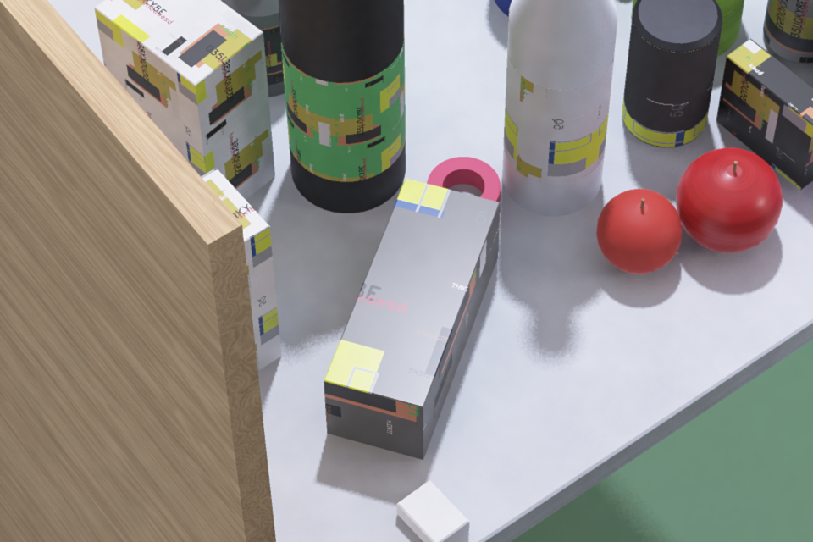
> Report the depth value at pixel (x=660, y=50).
1.75m.
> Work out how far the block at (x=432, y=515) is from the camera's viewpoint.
1.64m.
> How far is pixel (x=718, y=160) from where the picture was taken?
1.75m.
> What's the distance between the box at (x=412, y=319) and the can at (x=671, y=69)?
0.28m.
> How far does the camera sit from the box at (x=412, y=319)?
1.67m.
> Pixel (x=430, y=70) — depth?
1.89m.
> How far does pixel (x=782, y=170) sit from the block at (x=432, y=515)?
0.40m.
